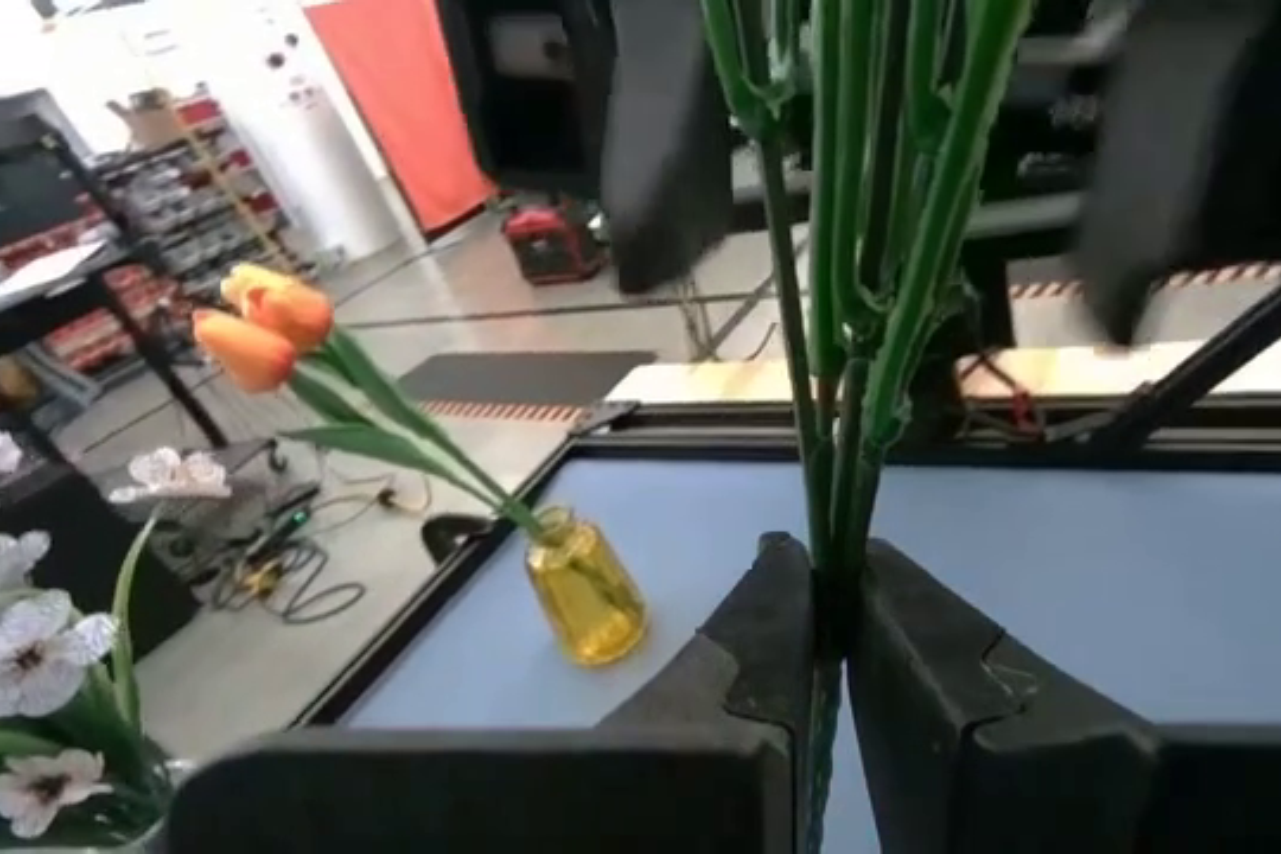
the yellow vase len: 0.114 m
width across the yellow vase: 0.058 m
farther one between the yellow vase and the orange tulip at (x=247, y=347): the yellow vase
